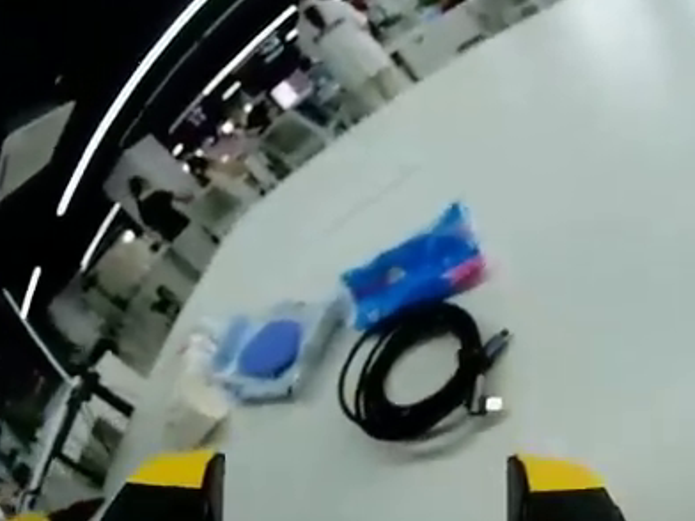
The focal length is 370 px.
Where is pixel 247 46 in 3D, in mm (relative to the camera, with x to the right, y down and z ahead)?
(-1481, -3156, 4743)

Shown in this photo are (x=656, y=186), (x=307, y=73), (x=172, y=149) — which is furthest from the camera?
(x=172, y=149)

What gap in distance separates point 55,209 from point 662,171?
592.3 cm

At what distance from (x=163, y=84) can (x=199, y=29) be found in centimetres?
98.2

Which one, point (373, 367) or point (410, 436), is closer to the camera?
point (410, 436)

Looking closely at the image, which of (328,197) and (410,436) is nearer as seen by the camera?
(410,436)

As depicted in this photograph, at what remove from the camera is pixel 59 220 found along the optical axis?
14.192 feet

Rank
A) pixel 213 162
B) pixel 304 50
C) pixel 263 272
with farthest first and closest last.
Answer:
pixel 213 162, pixel 304 50, pixel 263 272

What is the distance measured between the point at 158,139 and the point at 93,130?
128.7 cm

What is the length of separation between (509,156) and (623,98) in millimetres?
156

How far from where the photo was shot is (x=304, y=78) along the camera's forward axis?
3.204 m

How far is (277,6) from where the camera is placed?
4614 millimetres

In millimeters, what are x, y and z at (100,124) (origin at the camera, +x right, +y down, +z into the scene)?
(-3022, -1695, 3648)

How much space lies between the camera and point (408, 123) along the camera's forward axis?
732 mm

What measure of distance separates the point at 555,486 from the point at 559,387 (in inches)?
4.65

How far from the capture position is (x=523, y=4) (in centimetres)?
216.6

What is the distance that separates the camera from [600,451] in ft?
0.434

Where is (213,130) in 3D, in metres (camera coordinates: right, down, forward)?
(-1.342, -1.317, 3.442)

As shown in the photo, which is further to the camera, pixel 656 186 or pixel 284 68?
pixel 284 68

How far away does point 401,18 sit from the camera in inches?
186.85

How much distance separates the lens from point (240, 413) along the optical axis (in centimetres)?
38.0

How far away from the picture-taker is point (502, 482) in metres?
0.157

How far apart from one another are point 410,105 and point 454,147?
0.413 metres
